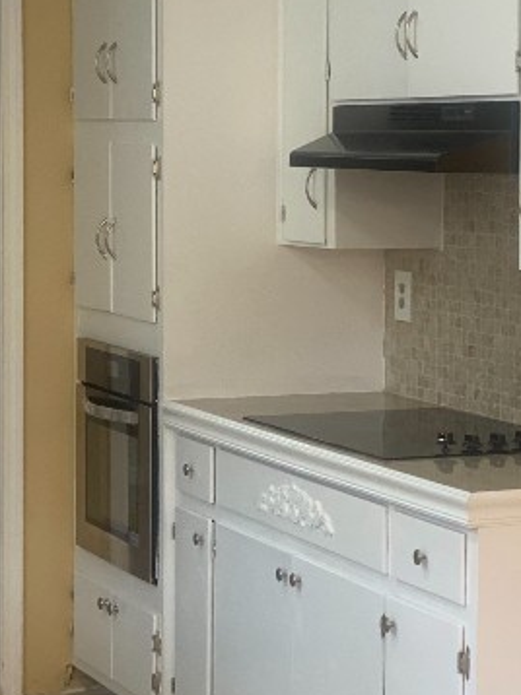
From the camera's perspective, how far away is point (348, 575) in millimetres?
4063

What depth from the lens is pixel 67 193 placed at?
5507 mm

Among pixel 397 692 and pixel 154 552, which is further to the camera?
pixel 154 552

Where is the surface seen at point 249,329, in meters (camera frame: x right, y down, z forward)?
(-0.03, -0.05, 5.04)

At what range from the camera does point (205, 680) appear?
4804mm

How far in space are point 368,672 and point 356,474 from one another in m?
0.41

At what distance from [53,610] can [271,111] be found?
162 cm

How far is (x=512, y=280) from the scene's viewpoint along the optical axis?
4.52 meters

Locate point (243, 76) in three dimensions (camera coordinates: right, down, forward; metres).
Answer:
(-0.04, -0.71, 4.98)

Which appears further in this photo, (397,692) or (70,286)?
(70,286)

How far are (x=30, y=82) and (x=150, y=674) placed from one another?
1.69 meters

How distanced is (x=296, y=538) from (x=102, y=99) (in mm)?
1545

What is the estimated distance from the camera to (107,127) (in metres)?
5.26

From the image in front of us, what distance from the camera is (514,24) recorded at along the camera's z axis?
3.94 m

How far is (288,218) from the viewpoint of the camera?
4.96 metres

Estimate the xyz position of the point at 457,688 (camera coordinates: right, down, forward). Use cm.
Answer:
(37, 65, 363)

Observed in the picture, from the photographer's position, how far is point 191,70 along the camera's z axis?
4929 millimetres

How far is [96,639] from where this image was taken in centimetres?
543

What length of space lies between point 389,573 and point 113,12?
1978 mm

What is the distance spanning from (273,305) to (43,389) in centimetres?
84
